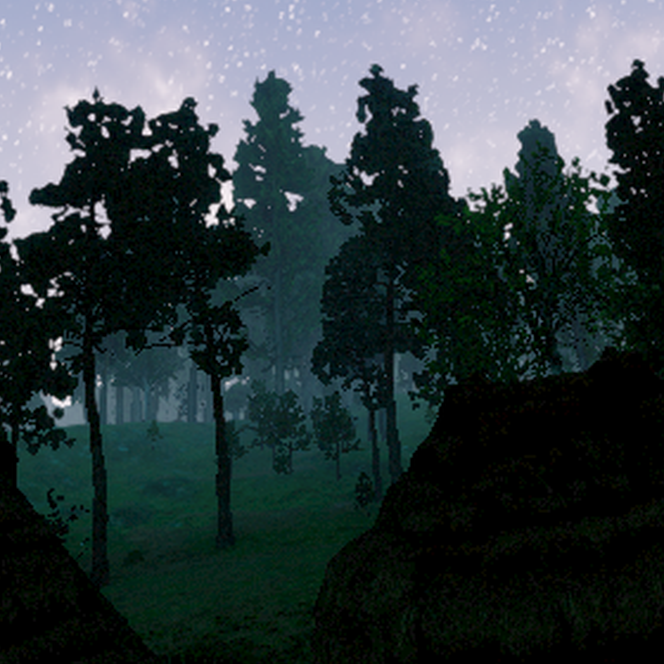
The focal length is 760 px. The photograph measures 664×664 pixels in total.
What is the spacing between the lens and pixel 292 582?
144ft

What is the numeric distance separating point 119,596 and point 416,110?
48.3 meters

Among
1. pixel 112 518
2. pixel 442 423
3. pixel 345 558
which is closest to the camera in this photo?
pixel 345 558

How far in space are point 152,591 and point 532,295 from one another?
28.4 meters

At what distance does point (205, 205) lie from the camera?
70938 millimetres

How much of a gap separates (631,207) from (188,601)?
33.1m

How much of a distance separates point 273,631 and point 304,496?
4794 centimetres

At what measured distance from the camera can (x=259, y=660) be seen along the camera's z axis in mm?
27764

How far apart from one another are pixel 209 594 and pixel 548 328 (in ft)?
82.0

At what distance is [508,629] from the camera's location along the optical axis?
31.6 feet

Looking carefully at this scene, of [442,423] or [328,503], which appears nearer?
[442,423]

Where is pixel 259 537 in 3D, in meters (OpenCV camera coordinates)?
(-4.83, 15.33, 66.80)

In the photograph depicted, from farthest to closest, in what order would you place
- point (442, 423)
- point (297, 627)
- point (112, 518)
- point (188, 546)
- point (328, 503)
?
point (112, 518)
point (328, 503)
point (188, 546)
point (297, 627)
point (442, 423)

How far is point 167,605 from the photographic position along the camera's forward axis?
44.4m

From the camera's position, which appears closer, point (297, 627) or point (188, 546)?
point (297, 627)

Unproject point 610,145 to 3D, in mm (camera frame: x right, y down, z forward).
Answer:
(17531, -11593, 44644)

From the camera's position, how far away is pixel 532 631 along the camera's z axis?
9.53 meters

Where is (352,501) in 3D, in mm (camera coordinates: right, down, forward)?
(2664, 15311, 77654)

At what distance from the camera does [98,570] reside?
196ft

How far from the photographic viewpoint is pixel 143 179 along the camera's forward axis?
221 feet

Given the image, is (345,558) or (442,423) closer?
(345,558)

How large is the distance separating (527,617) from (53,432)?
238 ft

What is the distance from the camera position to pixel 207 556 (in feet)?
209
